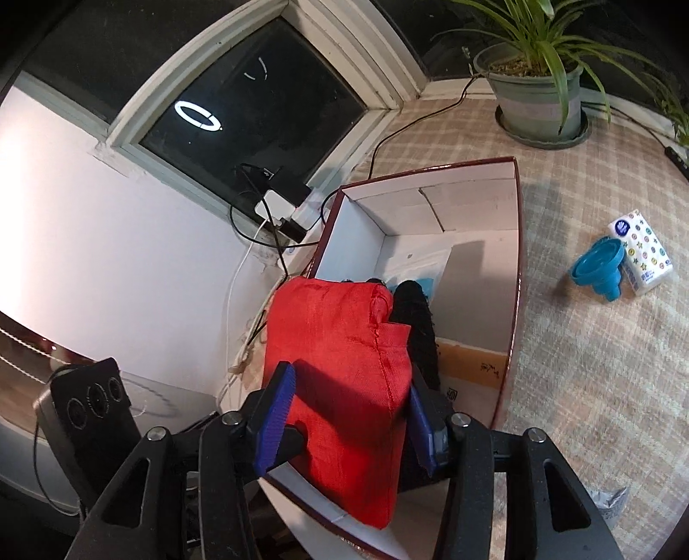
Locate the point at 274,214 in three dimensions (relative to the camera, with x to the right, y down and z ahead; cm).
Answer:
(-11.1, -13.4, 39.5)

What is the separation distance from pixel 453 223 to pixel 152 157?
0.429 meters

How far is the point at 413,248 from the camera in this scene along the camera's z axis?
313mm

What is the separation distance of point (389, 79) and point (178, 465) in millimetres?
631

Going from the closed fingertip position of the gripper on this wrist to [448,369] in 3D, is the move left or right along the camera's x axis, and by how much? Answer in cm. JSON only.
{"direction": "right", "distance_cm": 7.9}

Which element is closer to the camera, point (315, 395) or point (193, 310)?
point (315, 395)

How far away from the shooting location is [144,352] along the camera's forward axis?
1.108 feet

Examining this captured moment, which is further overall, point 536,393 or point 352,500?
point 536,393

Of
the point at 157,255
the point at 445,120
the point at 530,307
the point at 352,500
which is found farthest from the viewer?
the point at 445,120

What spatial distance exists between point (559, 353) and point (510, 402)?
0.062m

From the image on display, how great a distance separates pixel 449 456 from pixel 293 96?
0.547 m

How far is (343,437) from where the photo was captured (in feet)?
0.349

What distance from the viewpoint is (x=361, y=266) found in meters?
0.312

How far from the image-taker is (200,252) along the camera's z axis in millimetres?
351

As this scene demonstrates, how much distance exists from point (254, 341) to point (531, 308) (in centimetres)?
40.8

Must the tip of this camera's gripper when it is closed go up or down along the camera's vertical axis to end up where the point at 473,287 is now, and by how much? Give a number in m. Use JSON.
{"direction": "up", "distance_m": 0.048}

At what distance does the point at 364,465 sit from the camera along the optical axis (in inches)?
3.99

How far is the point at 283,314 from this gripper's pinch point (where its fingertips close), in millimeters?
44

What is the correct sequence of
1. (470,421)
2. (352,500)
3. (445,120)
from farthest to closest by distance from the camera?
(445,120) > (352,500) > (470,421)

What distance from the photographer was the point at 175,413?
414 mm

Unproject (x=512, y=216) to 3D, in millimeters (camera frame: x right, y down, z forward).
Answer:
(168, -83, 221)

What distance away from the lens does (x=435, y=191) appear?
233mm

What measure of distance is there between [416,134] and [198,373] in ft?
1.919

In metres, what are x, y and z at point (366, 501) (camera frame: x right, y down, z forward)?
(0.010, 0.097, 0.101)

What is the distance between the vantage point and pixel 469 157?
1.023 ft

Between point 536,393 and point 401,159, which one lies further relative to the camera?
point 401,159

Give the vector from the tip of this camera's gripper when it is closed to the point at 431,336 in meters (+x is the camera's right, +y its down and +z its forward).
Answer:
(0.061, -0.010, 0.054)
